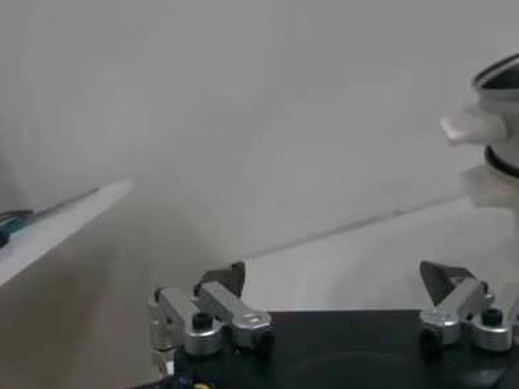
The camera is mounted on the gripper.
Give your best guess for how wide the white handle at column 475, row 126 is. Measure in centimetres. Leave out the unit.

6

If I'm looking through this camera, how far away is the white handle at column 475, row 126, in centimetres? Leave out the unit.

36

